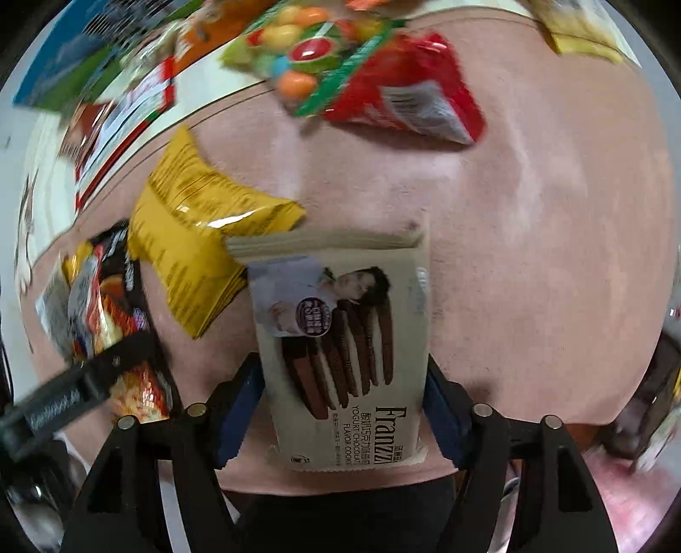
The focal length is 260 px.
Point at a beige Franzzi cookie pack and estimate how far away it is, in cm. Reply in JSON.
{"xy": [341, 304], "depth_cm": 8.7}
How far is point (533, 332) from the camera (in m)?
0.111
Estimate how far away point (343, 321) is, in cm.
8.8
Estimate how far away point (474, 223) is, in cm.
11.0
